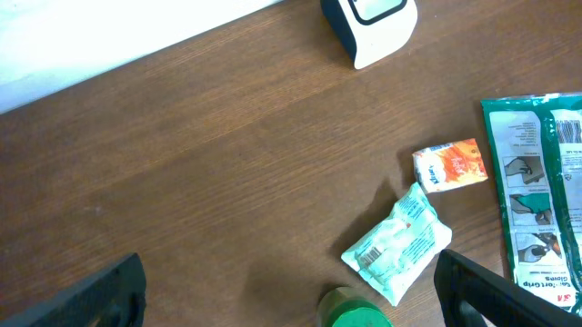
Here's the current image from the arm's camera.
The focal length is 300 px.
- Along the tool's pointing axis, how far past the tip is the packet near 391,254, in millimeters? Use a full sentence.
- The packet near 391,254 lies ahead of the gripper tips, along the gripper axis, by 189 mm.
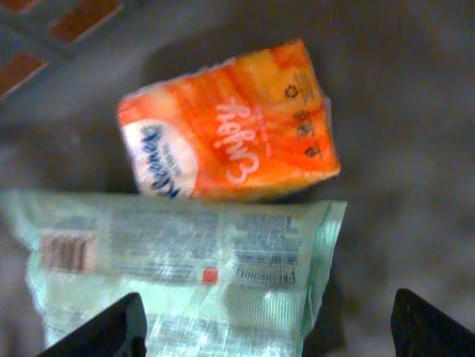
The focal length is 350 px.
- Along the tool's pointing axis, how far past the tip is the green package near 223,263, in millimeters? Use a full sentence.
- The green package near 223,263 lies ahead of the gripper tips, along the gripper axis, by 25 mm.
